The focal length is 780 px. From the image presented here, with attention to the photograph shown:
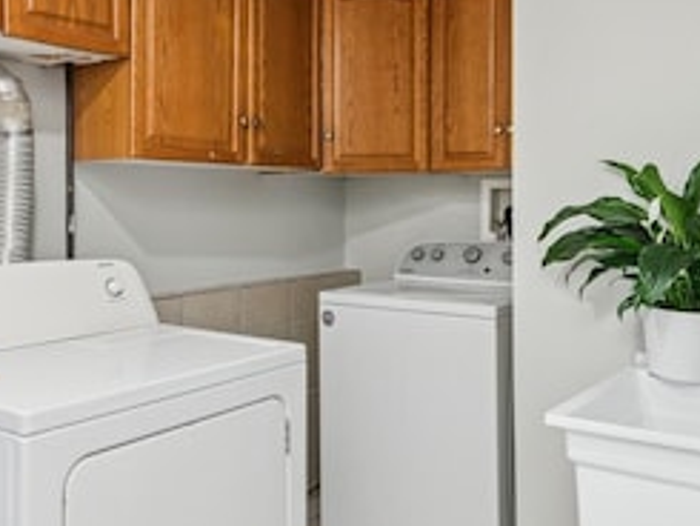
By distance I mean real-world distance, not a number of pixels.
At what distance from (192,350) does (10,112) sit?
2.86 ft

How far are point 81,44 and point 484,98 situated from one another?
1.56m

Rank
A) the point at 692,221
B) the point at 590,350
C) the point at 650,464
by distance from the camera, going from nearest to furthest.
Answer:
the point at 650,464 < the point at 692,221 < the point at 590,350

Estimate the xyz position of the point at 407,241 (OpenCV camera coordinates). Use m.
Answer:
(0.25, -0.11, 3.66)

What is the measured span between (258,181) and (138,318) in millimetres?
1176

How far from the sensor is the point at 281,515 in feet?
6.14

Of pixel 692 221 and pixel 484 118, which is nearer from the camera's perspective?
pixel 692 221

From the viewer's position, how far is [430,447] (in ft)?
8.89

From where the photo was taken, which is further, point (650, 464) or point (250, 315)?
point (250, 315)

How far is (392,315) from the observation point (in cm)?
276

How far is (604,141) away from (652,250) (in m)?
0.45

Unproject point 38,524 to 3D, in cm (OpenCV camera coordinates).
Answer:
(-54, 44, 134)

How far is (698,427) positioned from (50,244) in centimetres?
185

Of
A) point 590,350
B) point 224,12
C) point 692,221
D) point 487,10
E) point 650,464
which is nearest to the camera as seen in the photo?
point 650,464

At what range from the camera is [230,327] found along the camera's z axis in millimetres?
3030

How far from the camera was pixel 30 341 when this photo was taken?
194 cm

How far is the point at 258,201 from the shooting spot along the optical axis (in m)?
3.28

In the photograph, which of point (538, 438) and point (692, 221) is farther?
point (538, 438)

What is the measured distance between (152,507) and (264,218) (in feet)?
6.21

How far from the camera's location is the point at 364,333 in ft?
9.30

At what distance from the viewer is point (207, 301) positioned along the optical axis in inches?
115

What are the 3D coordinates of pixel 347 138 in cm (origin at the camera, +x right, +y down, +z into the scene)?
(-2, -50, 309)

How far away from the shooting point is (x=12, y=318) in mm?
1917
